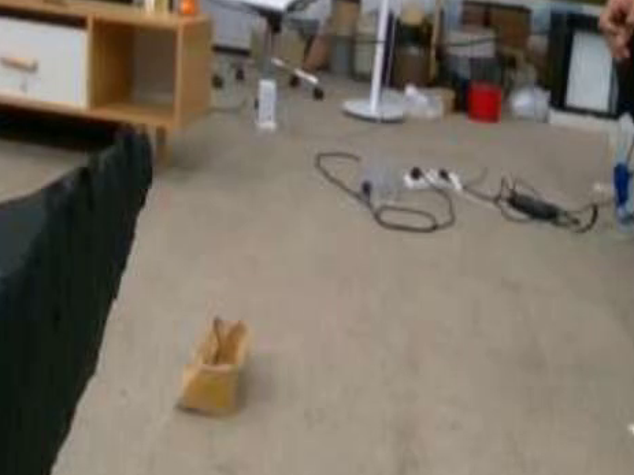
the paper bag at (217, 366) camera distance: 1.10 m
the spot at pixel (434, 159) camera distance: 2.74 m
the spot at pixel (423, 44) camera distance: 3.98 m
